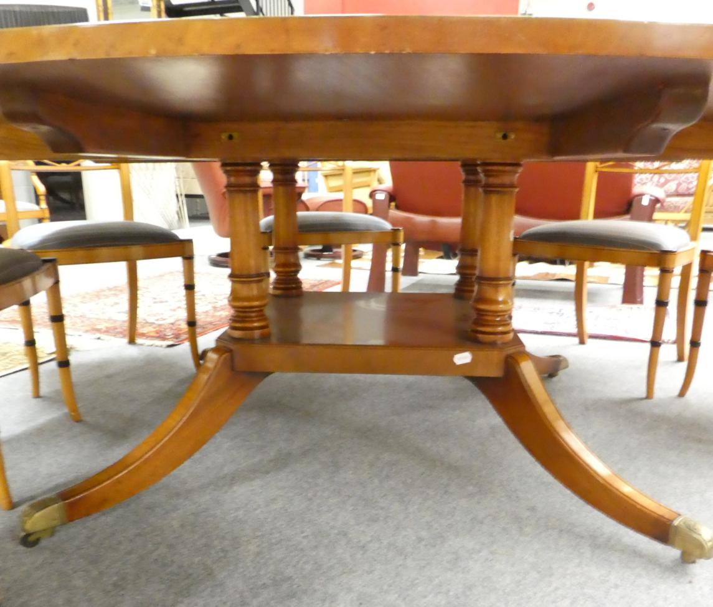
Physically, the turned wooden column at <495, 253> is about 1 ft in length.
The camera sees the turned wooden column at <495, 253> at a depth of 5 ft.
The overall length of the pedestal base platform works out to 2 ft.
Between the brass cap on leg at <43, 514> and the chair seat cushion at <89, 235>, the object deeper in the scene is the chair seat cushion.
